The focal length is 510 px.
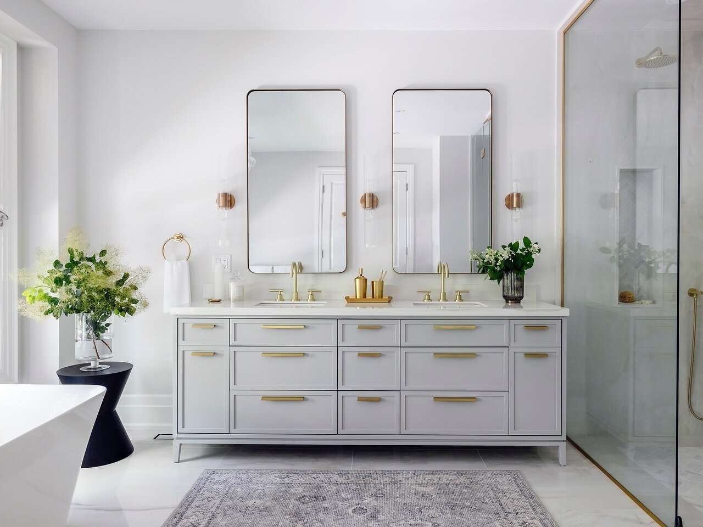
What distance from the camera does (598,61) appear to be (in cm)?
278

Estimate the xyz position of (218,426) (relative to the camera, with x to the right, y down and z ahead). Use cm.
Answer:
(-74, 91, 289)

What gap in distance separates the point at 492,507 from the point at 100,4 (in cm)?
354

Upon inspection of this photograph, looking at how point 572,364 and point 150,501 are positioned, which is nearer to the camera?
point 150,501

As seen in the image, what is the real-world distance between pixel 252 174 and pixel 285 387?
1.41 meters

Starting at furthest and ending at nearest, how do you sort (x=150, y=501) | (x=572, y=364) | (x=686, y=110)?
(x=572, y=364), (x=150, y=501), (x=686, y=110)

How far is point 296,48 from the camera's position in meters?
3.41

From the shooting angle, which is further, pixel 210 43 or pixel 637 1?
pixel 210 43

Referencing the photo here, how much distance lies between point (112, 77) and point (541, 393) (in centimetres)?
335

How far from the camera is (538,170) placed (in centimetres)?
336

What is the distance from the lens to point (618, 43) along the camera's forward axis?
257cm

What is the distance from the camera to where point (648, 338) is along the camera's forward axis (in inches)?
90.2

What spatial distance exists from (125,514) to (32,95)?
2555mm

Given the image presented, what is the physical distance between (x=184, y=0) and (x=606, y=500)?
3.53m

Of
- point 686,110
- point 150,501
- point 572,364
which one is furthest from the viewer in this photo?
point 572,364

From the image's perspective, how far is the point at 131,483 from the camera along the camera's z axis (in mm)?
2663

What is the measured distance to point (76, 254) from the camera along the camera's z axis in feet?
9.19

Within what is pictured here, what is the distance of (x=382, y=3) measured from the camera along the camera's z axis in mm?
3037

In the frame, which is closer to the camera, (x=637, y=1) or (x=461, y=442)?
(x=637, y=1)

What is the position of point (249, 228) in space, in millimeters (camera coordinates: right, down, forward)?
(-673, -235, 3415)

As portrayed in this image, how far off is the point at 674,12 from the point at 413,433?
7.70 feet

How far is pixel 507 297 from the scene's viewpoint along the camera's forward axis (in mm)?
3115

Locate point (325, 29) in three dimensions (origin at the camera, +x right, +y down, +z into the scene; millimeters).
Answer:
(-167, -1539, 3386)
